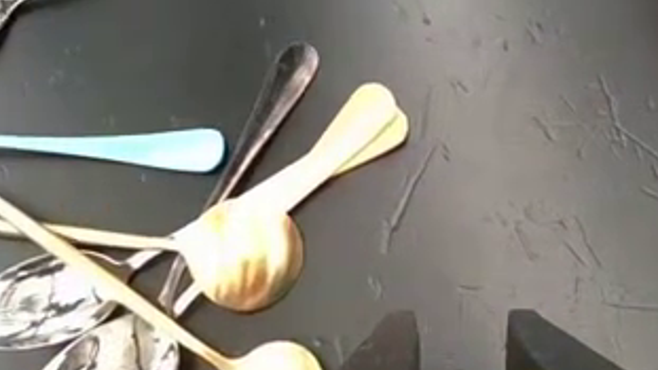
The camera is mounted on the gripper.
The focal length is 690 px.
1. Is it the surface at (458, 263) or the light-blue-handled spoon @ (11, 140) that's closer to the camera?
surface at (458, 263)
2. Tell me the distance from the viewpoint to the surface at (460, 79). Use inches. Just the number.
11.0
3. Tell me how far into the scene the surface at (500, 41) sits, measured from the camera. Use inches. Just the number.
11.1
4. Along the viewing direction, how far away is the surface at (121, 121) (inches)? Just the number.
11.9
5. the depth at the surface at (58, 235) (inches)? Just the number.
11.1
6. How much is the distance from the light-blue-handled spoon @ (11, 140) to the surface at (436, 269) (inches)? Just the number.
7.4
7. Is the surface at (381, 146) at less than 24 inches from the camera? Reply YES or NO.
YES
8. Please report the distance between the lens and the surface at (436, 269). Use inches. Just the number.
10.0
